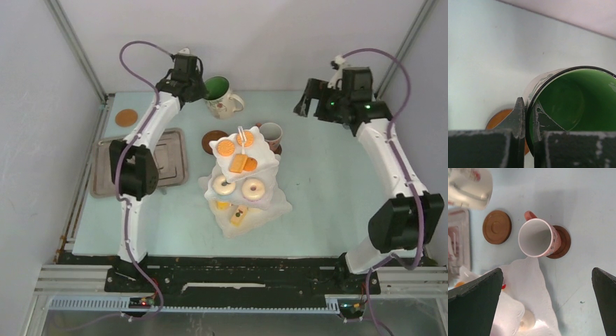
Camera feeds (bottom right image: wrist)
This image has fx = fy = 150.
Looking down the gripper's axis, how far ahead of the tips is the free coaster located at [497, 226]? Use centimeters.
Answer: 28.9 cm
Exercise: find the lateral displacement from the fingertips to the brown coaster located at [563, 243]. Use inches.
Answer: Right 1.7 in
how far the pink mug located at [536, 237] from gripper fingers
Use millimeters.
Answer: 230 mm
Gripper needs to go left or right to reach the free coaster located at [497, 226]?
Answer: Left
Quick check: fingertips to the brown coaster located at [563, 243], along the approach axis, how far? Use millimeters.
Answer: 189 mm
